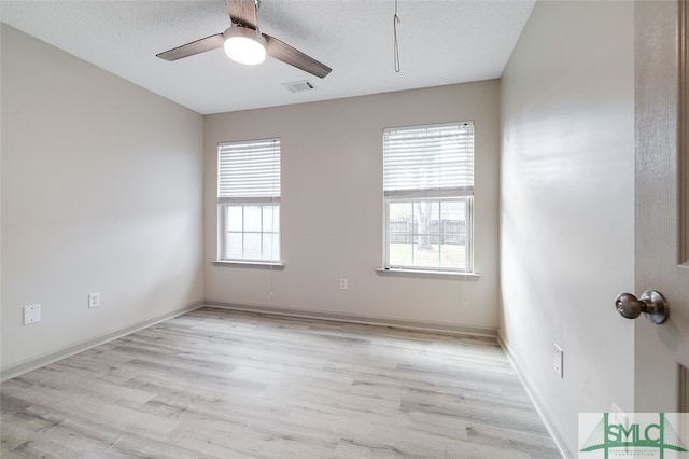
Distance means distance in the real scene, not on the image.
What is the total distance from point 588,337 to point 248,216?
3.45 meters

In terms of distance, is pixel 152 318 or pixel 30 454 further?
pixel 152 318

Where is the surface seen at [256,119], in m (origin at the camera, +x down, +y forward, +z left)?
(-1.39, 3.53, 1.11)

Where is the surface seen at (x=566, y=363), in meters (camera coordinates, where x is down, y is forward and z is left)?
(0.67, 1.41, -1.12)

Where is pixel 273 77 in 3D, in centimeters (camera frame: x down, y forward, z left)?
(-149, 273, 69)

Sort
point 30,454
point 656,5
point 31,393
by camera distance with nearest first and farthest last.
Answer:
1. point 656,5
2. point 30,454
3. point 31,393

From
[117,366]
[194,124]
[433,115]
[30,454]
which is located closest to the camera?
[30,454]

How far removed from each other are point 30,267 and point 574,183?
11.9 ft

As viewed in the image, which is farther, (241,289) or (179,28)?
(241,289)

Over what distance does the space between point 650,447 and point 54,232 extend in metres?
3.54

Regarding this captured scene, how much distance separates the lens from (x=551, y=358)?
1580 mm

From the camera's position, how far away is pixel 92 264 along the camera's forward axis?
2570 mm

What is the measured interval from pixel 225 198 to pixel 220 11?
223cm

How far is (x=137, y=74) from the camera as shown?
272 cm

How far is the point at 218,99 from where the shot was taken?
3.27 metres

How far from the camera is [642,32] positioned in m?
0.67

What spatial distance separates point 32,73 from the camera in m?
2.15

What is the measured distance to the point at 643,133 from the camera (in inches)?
26.5

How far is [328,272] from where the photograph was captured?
3279mm

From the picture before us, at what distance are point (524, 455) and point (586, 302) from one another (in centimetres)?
85

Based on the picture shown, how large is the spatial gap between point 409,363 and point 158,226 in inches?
118

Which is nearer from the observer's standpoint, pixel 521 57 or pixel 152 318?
pixel 521 57

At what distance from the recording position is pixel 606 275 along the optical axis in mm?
1086
